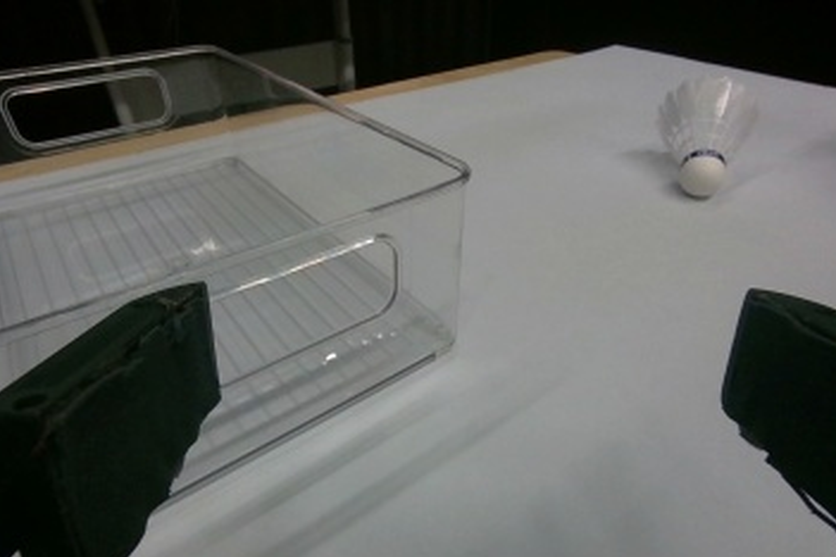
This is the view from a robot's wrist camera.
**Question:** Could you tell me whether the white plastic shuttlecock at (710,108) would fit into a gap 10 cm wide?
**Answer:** yes

